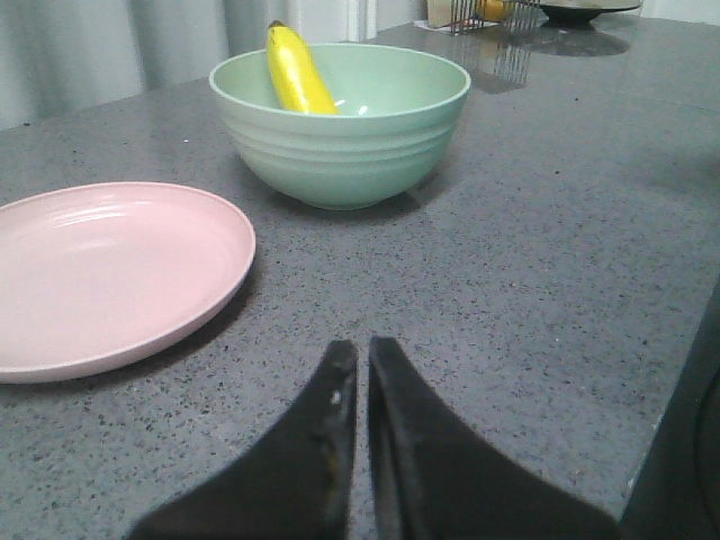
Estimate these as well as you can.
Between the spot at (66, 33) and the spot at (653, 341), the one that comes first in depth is the spot at (653, 341).
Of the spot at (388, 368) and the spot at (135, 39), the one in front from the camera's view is the spot at (388, 368).
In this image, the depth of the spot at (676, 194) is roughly 48.0 cm.
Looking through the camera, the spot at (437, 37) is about 98.3 cm away.
